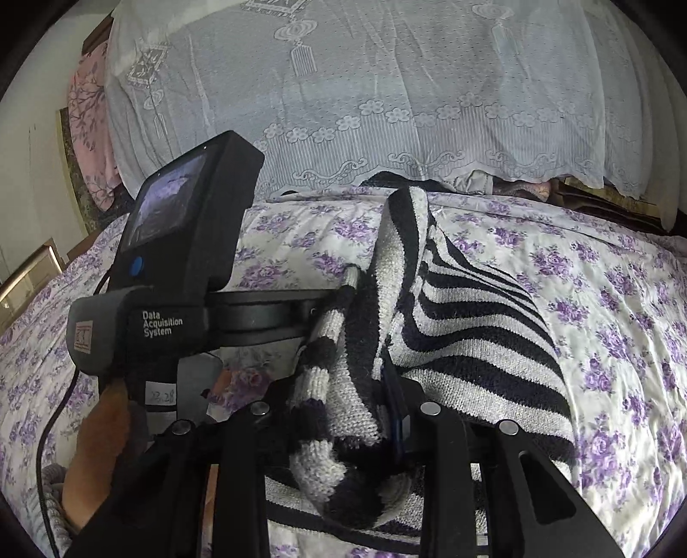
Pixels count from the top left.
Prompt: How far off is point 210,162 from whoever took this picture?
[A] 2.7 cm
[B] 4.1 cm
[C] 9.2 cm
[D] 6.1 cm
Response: [C]

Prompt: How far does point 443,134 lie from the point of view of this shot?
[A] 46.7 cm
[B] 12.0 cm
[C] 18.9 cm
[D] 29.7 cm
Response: [A]

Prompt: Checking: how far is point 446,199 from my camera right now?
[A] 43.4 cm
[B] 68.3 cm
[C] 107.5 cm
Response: [A]

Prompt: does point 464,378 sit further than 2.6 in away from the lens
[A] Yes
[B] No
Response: [A]

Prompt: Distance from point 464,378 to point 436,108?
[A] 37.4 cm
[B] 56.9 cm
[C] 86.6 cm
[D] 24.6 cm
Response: [B]

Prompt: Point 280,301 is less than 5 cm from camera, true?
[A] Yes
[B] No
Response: [B]

